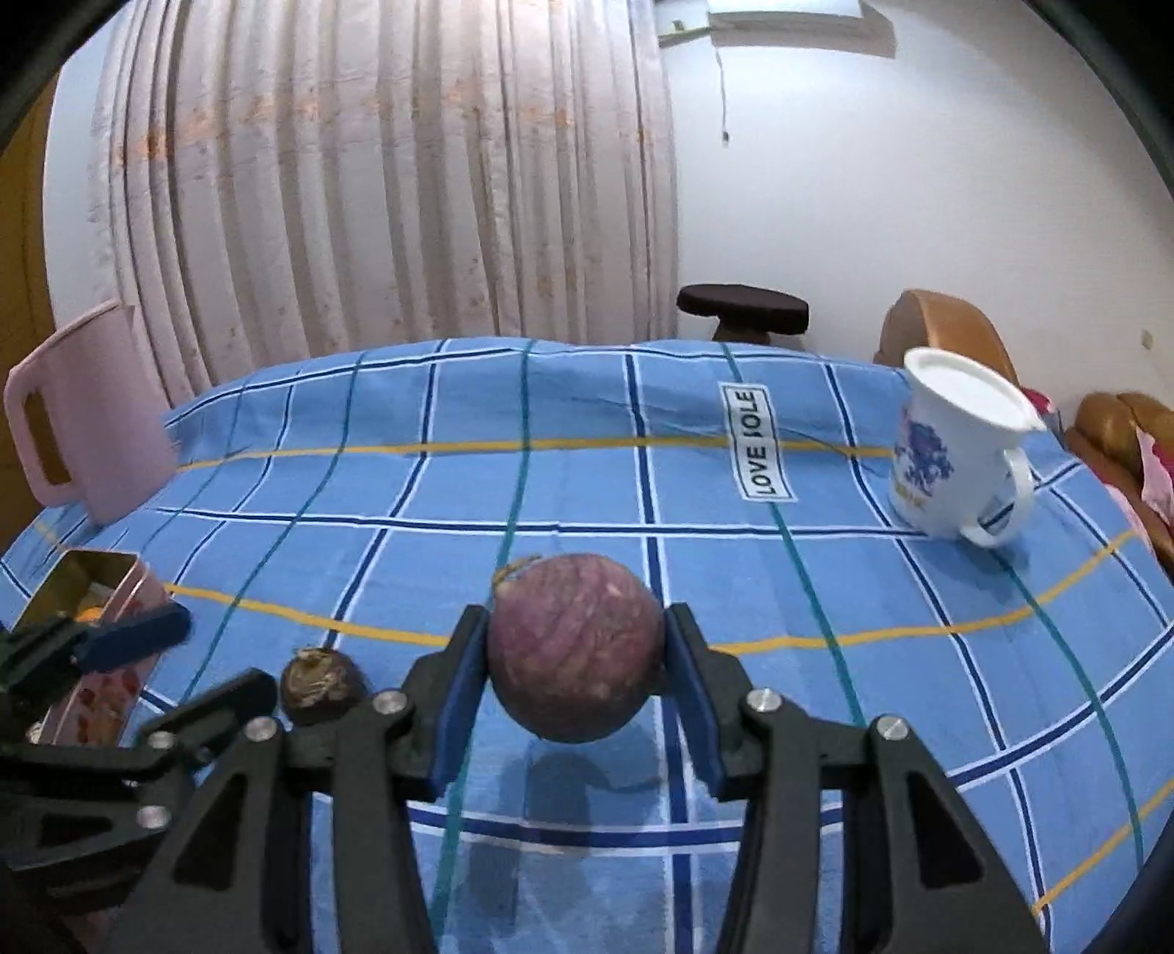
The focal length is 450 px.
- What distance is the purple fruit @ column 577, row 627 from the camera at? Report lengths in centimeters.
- About 9.7 cm.
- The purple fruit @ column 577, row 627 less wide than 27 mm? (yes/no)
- No.
